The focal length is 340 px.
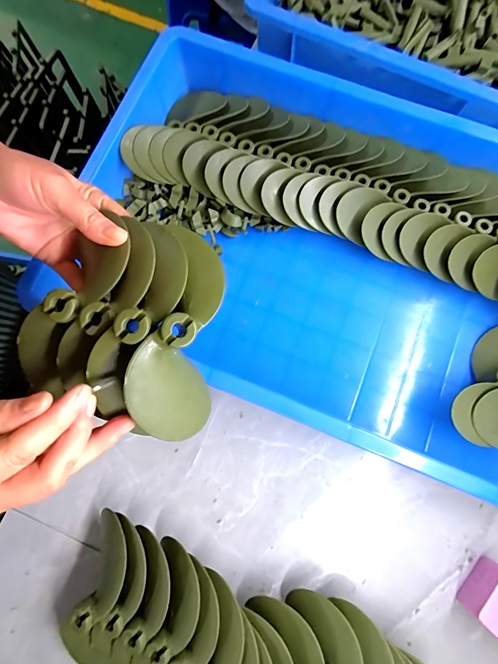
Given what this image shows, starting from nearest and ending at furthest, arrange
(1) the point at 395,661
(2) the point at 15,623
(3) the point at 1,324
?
(1) the point at 395,661 → (2) the point at 15,623 → (3) the point at 1,324

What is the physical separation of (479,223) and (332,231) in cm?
16.2

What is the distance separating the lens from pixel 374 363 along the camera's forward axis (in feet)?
1.295

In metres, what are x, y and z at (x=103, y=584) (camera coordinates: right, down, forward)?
(-0.136, 0.236, 0.319)

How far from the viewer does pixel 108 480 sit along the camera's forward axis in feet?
1.218

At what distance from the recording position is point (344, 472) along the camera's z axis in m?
0.375

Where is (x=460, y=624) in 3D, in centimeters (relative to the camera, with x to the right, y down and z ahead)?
(21.7, 30.0, 35.0)

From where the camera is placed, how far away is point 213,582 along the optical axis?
0.317 metres

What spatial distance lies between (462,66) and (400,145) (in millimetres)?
104

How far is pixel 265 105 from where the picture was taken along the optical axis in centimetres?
43.2

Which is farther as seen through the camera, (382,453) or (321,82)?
(321,82)

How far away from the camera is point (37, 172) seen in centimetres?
23.9

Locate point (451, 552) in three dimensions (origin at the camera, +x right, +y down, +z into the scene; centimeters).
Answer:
(21.3, 23.1, 35.9)

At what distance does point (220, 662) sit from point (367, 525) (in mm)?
187

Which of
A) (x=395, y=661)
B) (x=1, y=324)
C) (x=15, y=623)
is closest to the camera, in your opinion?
(x=395, y=661)

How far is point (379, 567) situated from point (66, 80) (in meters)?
1.406

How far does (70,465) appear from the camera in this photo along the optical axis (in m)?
0.203

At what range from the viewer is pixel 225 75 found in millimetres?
427

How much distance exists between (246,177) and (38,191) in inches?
8.90

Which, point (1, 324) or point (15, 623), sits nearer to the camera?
point (15, 623)

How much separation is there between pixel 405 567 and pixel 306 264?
0.348 meters

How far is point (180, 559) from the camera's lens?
0.323 metres

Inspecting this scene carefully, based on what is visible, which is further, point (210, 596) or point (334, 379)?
point (334, 379)
